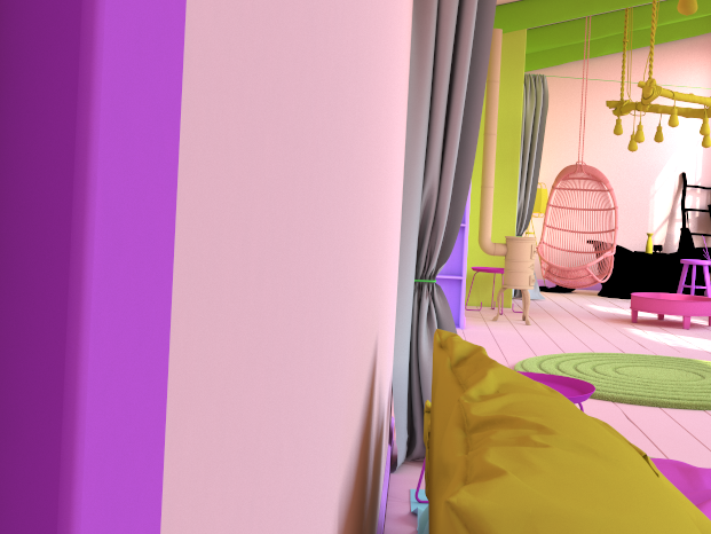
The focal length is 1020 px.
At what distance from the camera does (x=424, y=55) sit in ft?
14.4

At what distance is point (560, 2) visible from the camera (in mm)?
9983

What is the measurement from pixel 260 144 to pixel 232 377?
0.36ft

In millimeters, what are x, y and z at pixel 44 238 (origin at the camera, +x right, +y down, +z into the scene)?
(-66, -6, 220)

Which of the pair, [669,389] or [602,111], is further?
[602,111]

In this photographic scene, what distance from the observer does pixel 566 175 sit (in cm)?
1071

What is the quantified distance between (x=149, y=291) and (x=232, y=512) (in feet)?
0.72

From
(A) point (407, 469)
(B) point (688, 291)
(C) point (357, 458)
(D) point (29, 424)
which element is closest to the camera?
(D) point (29, 424)

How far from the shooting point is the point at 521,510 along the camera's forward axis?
121 centimetres

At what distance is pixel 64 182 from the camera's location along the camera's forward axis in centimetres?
22

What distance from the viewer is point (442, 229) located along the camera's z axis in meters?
4.40

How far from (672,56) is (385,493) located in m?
12.0

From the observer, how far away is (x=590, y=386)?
3723 mm

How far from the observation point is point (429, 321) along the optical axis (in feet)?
14.6

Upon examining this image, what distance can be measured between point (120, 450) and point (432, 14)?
14.1 ft

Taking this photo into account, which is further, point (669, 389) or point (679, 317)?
point (679, 317)

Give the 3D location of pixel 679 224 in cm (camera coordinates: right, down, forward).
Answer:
(462, -61, 1419)

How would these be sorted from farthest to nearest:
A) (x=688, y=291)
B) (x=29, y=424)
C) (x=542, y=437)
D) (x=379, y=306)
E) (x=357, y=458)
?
(x=688, y=291) > (x=379, y=306) > (x=357, y=458) > (x=542, y=437) > (x=29, y=424)

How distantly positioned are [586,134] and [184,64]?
1439 cm

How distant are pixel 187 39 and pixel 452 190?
4228 millimetres

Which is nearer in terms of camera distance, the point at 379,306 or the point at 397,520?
the point at 379,306

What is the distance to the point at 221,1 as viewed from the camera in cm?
37

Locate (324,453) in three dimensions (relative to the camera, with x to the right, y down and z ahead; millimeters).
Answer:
(-28, 172, 955)
